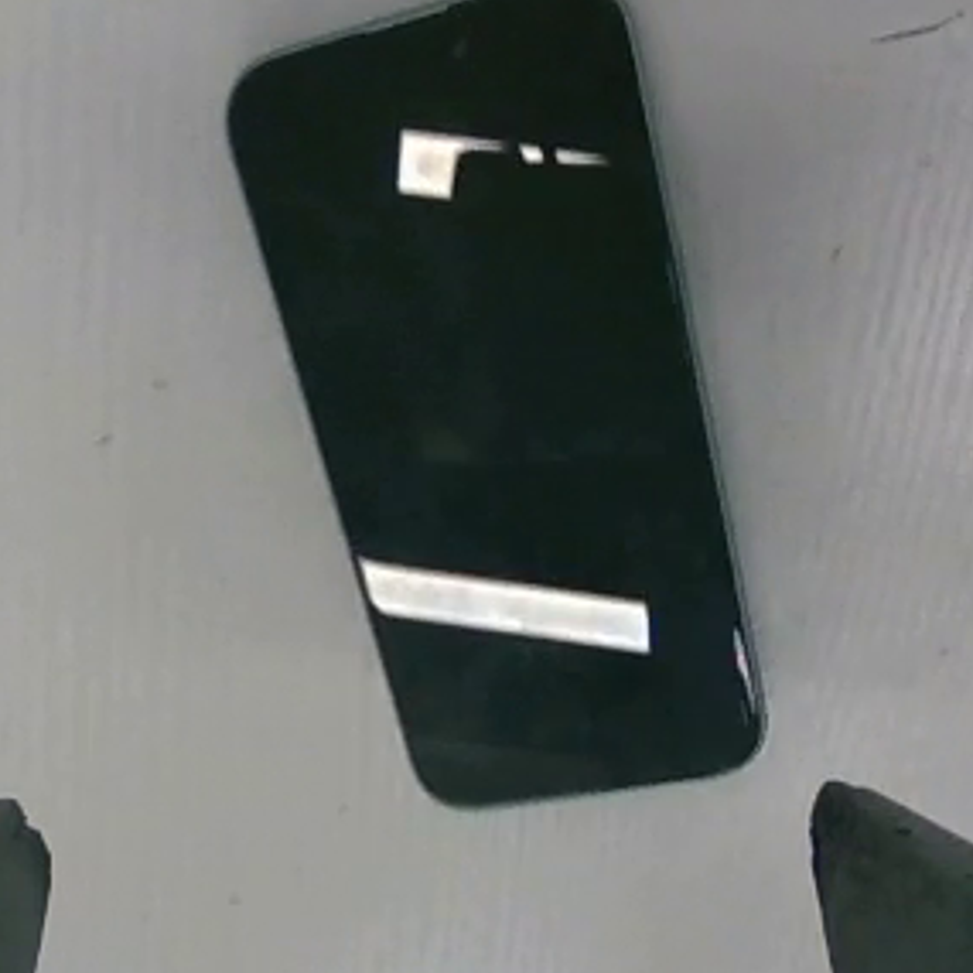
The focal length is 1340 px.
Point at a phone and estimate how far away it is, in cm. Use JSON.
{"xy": [496, 390], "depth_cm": 23.3}
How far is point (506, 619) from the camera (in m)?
0.25
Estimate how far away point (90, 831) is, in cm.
29.2
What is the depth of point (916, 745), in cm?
25.0
